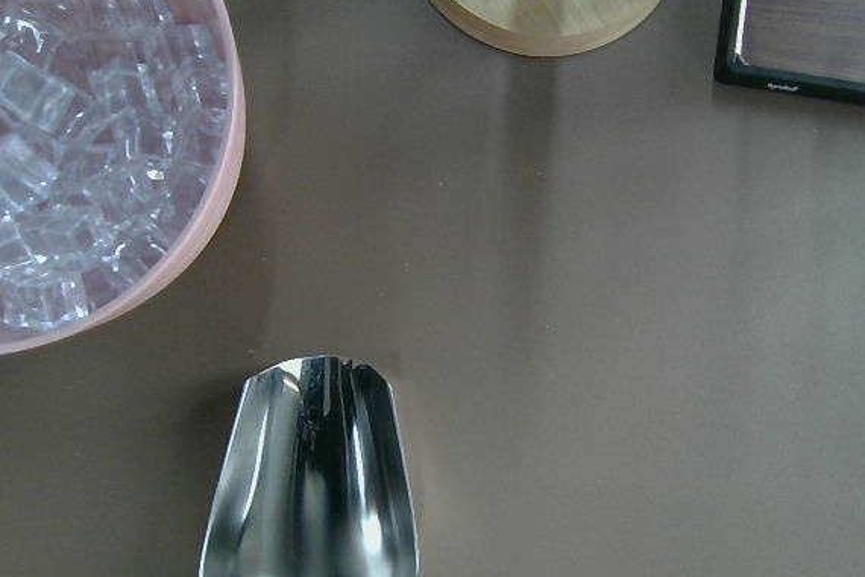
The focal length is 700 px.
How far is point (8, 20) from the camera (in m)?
0.302
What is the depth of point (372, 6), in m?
0.357
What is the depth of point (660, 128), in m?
0.364
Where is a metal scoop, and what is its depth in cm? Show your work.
Pixel: (308, 567)
Edge pixels: (213, 510), (417, 557)
Size in pixels = sqrt((417 - 213)^2 + (557 - 510)^2) = 209 px
True size: about 9.5 cm
Distance = focal length * true size / size in pixels = 700 * 9.5 / 209 = 31.8 cm
